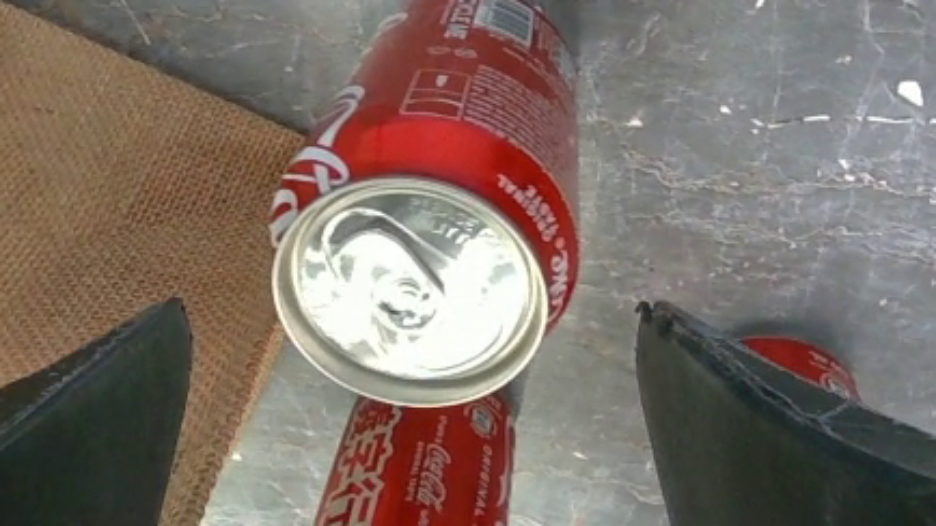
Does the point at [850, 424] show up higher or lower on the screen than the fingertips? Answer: Lower.
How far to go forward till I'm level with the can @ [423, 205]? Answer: 0.8 in.
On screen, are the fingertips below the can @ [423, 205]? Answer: Yes.
